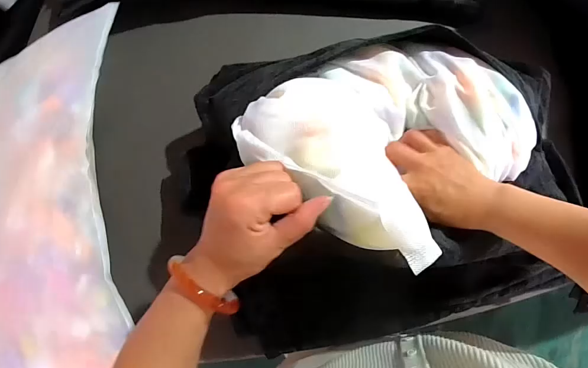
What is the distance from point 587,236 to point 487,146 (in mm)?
151

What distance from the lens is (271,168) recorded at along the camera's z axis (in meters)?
0.276

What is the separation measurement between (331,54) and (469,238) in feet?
0.954

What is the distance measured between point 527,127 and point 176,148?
47.8cm

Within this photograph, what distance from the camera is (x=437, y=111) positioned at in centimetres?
36.3

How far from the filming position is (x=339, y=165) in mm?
275

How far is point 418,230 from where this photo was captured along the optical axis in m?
0.248

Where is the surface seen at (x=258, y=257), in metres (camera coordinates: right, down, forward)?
(-0.026, 0.051, 0.254)

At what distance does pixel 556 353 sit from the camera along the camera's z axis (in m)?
1.244

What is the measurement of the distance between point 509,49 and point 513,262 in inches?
20.47

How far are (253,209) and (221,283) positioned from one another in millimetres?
73

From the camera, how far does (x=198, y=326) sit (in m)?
0.282

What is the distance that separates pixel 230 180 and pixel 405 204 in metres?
0.130

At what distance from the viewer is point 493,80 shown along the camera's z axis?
0.361 meters

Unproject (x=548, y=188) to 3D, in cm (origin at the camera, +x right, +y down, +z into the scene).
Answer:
(33.9, 0.1, 40.4)

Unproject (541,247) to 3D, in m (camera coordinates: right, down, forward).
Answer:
(0.223, 0.057, 0.272)

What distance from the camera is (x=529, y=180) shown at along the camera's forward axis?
392mm

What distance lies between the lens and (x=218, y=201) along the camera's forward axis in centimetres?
24.3
